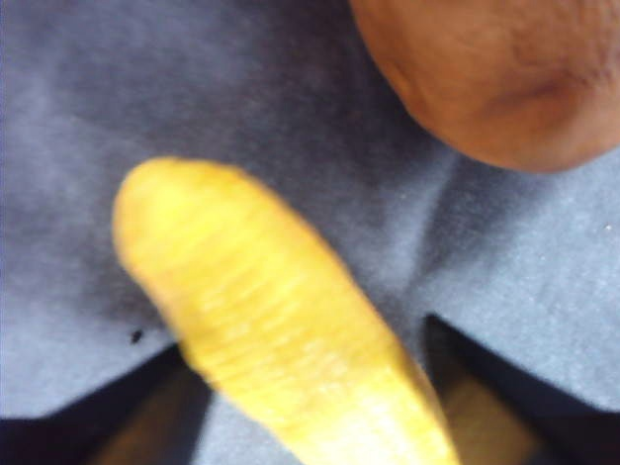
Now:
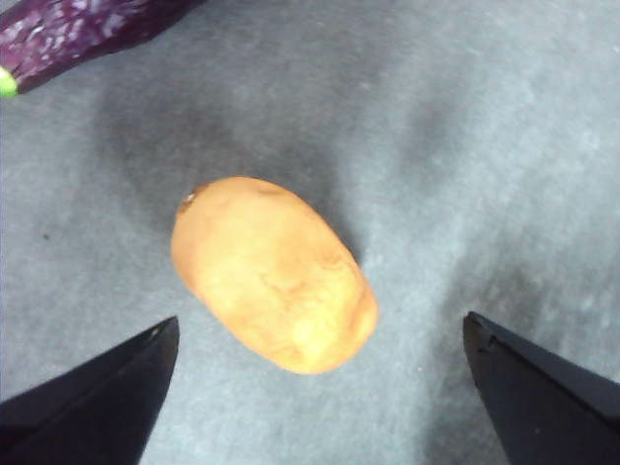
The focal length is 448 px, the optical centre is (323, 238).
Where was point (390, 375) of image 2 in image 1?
[566, 233]
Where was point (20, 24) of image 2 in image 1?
out of view
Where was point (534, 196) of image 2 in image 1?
out of view
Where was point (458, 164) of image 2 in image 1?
out of view
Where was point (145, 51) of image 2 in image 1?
out of view
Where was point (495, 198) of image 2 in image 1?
out of view
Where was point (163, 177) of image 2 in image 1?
out of view
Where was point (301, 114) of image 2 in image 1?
out of view
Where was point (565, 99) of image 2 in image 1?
out of view
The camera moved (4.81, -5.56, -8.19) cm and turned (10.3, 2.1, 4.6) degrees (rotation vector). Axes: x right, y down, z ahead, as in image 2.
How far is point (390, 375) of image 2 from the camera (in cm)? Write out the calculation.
Match in image 1: (566, 233)
Lens distortion: small
Corrected for the turn = (566, 233) rotated by (-10.3, -2.1, -4.6) degrees = (550, 295)
Parallax in x = 550 − 390 = 160 px
Pixels from centre = 550 − 323 = 227 px
Depth = (focal length × move right − pixels from centre × move ahead) / parallax = (448 × 4.81 − 227 × (-8.19)) / 160 = (2154.88 − (-1859.13)) / 160 = 4014.01 / 160 = 25.1 cm
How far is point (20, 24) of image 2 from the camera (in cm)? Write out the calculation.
Match in image 1: out of view, so can't triangulate
Depth ≈ 14.7 cm
